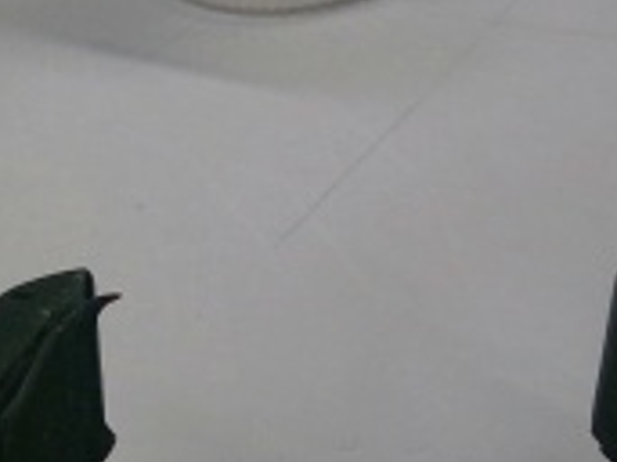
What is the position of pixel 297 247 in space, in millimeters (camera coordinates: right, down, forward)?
(-3, 5, 208)

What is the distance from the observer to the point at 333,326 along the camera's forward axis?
183 mm

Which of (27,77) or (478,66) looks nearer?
(478,66)

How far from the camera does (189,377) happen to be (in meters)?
0.177

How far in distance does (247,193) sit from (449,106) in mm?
70

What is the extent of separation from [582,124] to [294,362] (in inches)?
4.50

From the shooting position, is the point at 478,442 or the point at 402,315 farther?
the point at 402,315

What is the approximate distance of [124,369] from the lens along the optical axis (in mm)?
182

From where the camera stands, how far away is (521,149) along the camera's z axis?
225 millimetres

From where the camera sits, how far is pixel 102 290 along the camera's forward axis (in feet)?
0.679

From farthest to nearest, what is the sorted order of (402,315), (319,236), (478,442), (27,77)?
(27,77) > (319,236) > (402,315) > (478,442)

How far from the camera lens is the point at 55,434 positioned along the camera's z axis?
0.080 meters

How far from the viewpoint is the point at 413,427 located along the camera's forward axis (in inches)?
6.15

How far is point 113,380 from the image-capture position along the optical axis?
0.589 feet

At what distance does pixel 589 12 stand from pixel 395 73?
0.241ft

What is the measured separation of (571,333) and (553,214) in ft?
0.135

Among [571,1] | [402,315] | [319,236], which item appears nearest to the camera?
[402,315]

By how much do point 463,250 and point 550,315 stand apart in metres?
0.030

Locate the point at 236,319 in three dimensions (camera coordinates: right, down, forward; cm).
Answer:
(-1.8, 2.2, 18.9)

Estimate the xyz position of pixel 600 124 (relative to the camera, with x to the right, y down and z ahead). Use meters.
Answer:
(0.083, -0.030, 0.229)

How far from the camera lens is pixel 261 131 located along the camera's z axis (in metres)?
0.257

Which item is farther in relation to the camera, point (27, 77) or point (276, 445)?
point (27, 77)
